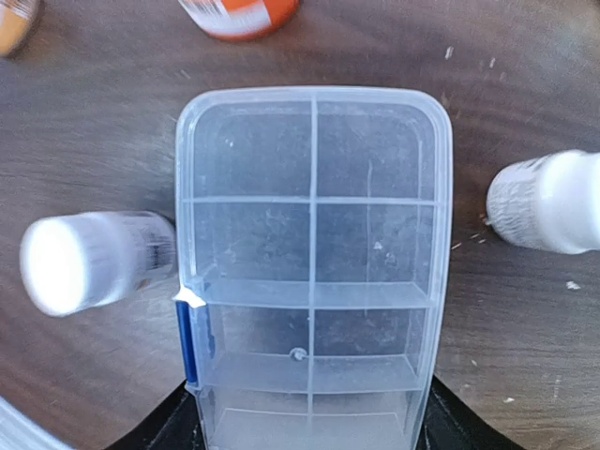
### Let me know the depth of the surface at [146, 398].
0.134 m.

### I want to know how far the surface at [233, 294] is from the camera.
0.077 m.

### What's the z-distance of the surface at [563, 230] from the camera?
0.073 m.

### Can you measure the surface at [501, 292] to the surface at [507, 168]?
0.053 m.

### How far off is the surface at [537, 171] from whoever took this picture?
0.083 m.

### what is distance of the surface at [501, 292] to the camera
0.118 m.

